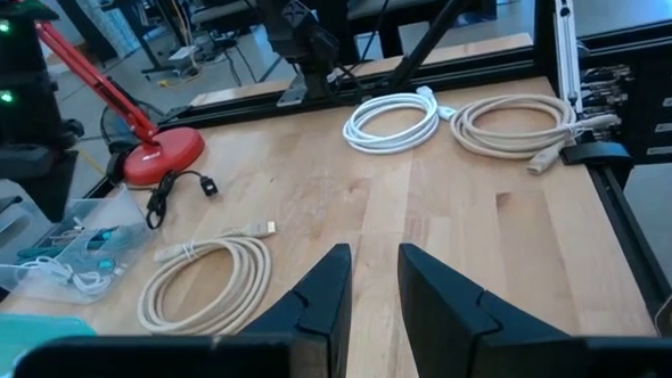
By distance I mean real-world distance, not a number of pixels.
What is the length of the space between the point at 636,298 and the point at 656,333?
0.097 feet

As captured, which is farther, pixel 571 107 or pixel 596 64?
pixel 596 64

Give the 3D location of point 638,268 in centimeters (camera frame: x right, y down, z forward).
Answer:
(24.5, 6.4, 29.4)

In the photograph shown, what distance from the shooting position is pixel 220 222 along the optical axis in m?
0.50

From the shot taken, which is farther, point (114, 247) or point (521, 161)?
point (114, 247)

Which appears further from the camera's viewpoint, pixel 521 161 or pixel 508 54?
pixel 508 54

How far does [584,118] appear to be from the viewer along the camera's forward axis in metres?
0.44

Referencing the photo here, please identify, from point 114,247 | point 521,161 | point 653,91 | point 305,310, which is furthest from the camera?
point 653,91

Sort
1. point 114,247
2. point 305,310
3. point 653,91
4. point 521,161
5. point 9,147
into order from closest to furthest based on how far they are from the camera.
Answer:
point 305,310 < point 9,147 < point 521,161 < point 114,247 < point 653,91

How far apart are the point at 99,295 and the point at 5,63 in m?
0.27

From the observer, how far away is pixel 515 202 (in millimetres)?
380

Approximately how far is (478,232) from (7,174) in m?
0.42

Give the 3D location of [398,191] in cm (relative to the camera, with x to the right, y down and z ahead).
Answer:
(7.5, 0.3, 44.5)

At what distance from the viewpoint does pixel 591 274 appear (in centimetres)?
29.8

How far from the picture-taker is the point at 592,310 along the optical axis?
0.907 ft

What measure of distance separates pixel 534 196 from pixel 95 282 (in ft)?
1.69

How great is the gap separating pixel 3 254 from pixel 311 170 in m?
0.45

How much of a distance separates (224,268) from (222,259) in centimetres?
1.7

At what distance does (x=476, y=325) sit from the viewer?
0.06m

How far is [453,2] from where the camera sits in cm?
50.0

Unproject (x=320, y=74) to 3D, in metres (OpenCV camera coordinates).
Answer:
(-0.027, -0.202, 0.651)

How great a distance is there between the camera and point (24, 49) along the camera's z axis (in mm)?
331

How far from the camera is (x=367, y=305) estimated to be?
1.099ft
